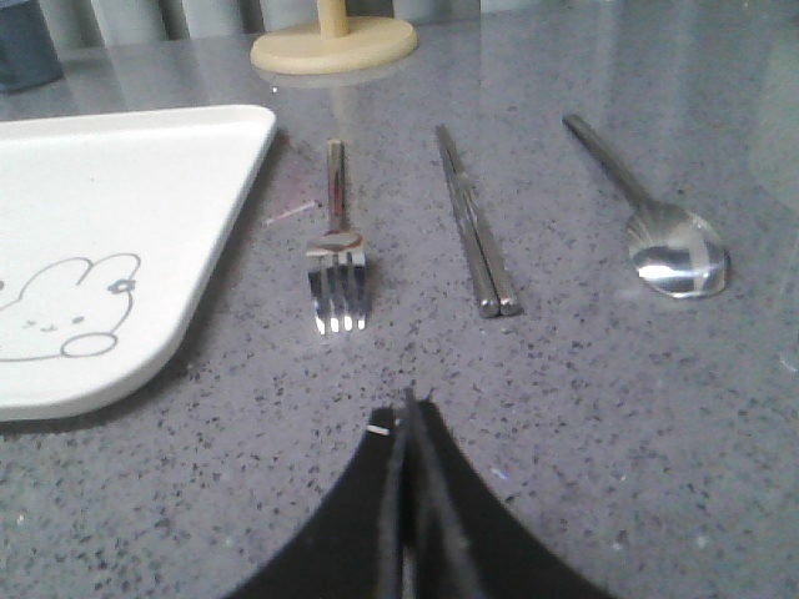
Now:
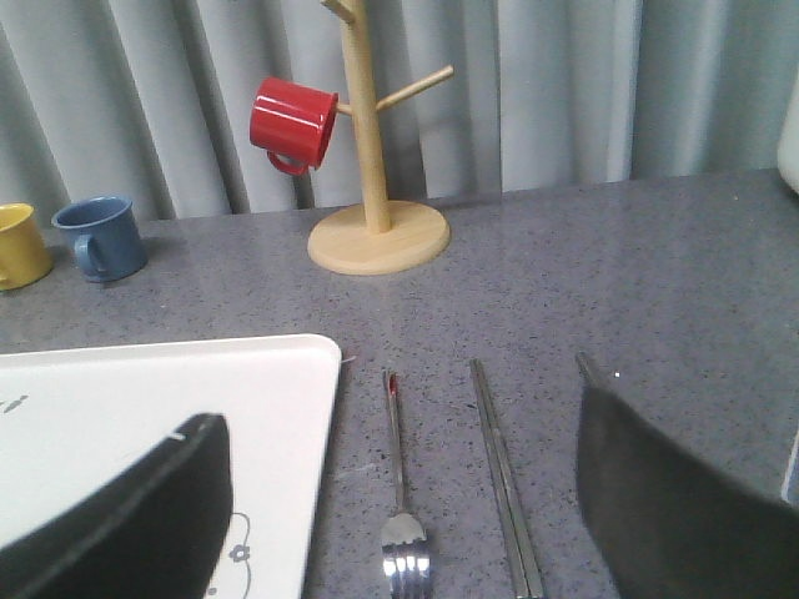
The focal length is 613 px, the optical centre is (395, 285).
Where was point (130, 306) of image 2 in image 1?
[34, 106]
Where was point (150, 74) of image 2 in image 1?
out of view
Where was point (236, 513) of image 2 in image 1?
[124, 254]
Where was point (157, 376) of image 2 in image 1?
[52, 153]
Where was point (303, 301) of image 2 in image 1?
[240, 95]
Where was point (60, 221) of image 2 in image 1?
out of view
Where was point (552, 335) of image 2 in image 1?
[535, 105]
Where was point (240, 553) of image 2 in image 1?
[122, 286]
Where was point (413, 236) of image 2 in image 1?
[375, 38]
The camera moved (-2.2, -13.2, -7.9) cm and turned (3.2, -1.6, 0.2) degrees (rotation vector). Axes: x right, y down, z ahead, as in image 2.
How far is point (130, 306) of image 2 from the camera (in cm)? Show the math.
In image 1: (34, 106)
Lens distortion: small
Corrected for the turn = (34, 106) rotated by (-3.2, 1.6, -0.2) degrees = (61, 146)
Parallax in y = 146 - 306 = -160 px
Pixels from centre = 146 - 285 = -139 px
Depth = (focal length * move down - pixels from centre * move ahead) / parallax = (613 * (-13.2) - (-139) * (-7.9)) / (-160) = (-8091.6 - 1098.1) / (-160) = -9189.7 / (-160) = 57.4 cm
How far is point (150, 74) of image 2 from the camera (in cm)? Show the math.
In image 1: out of view, so can't triangulate
Estimated depth ~ 66.1 cm
